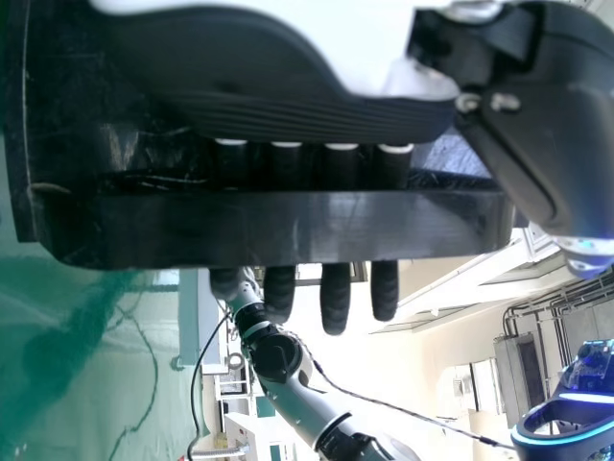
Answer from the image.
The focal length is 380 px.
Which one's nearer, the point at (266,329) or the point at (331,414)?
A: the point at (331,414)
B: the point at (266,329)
A
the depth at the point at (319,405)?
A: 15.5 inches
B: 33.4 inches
A
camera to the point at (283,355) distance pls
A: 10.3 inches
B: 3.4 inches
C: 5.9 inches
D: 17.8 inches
D
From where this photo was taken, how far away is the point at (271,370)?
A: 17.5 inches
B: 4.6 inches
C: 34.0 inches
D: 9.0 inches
A
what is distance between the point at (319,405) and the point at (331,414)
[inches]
0.8 inches.
